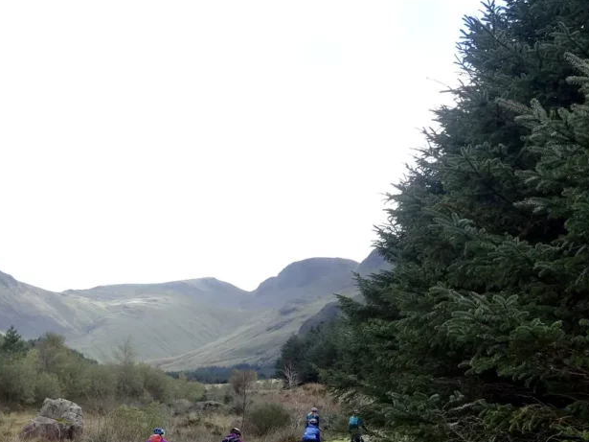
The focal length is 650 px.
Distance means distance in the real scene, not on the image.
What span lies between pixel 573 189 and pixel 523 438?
2403 mm

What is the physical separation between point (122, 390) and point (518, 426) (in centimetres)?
6446

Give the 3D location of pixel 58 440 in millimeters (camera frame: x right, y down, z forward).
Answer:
(-12567, 11709, 31668)

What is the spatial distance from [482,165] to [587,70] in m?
2.92

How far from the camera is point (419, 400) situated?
219 inches

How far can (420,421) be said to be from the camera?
6.15m

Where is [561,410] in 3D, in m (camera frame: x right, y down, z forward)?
(1.66, 1.23, 4.28)

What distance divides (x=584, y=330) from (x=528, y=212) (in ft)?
9.90

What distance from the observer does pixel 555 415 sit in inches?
161

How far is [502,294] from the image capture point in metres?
4.87

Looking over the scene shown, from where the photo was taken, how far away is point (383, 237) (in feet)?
46.6

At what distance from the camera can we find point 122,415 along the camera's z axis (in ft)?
104

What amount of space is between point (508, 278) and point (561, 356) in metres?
1.40

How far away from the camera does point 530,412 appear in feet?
13.4

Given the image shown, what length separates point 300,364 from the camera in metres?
69.8

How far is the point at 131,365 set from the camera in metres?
65.8

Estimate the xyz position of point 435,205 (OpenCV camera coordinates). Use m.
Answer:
(1.48, -0.10, 7.55)
